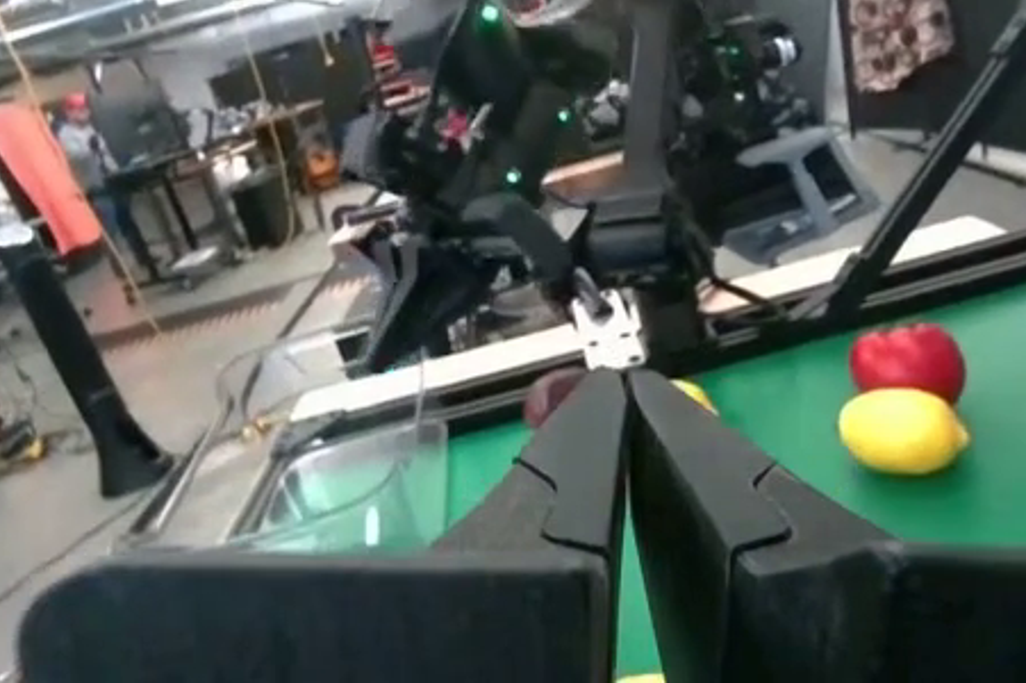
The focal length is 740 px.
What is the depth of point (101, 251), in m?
4.57
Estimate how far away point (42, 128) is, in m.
4.35
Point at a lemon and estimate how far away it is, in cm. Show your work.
Position in the image: (904, 433)
Endpoints: (904, 390), (904, 474)
Apparent span = 474 - 390 = 84 px
Physical span ≈ 4.9 cm
Distance from the camera = focal length · physical span / apparent span = 740 · 4.9 / 84 = 43.2 cm
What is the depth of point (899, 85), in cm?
419.9
